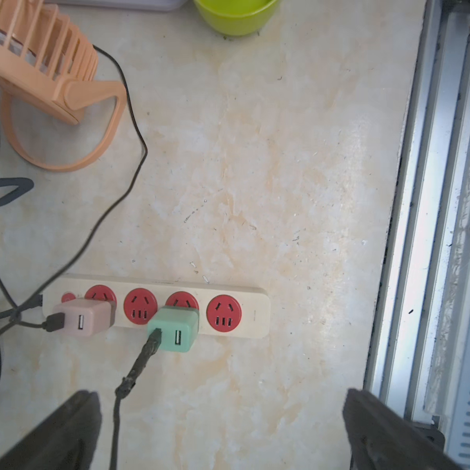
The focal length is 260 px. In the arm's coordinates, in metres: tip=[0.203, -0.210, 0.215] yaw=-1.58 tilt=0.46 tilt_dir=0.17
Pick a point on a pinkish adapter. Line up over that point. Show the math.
Pinkish adapter: pixel (88, 315)
Where the gripper would land: (227, 297)
Gap right in the picture ≈ -0.124 m
Gap up in the picture ≈ -0.009 m
Picture right, in the arm's axes = (cos(yaw), sin(yaw)) = (cos(-1.58), sin(-1.58)) = (-0.009, -1.000)
Picture up, in the arm's axes = (-sin(yaw), cos(yaw)) = (1.000, -0.009)
Move = gap right * picture right + gap up * picture up = -0.124 * (-0.009, -1.000) + (-0.009) * (1.000, -0.009) = (-0.008, 0.124) m
New position = tip + move = (0.203, -0.210) + (-0.008, 0.124) = (0.195, -0.086) m
Length of the move = sqrt((-0.008)^2 + 0.124^2) = 0.124 m
Lined up before moving (within 0.02 m)? 0.124 >= 0.02, so no
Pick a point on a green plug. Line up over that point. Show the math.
Green plug: pixel (177, 322)
Where the gripper would land: (227, 297)
Gap right in the picture ≈ -0.043 m
Gap up in the picture ≈ -0.013 m
Picture right, in the arm's axes = (cos(yaw), sin(yaw)) = (cos(-1.58), sin(-1.58)) = (-0.009, -1.000)
Picture up, in the arm's axes = (-sin(yaw), cos(yaw)) = (1.000, -0.009)
Move = gap right * picture right + gap up * picture up = -0.043 * (-0.009, -1.000) + (-0.013) * (1.000, -0.009) = (-0.013, 0.043) m
New position = tip + move = (0.203, -0.210) + (-0.013, 0.043) = (0.190, -0.167) m
Length of the move = sqrt((-0.013)^2 + 0.043^2) = 0.045 m
Lined up before moving (within 0.02 m)? 0.045 >= 0.02, so no
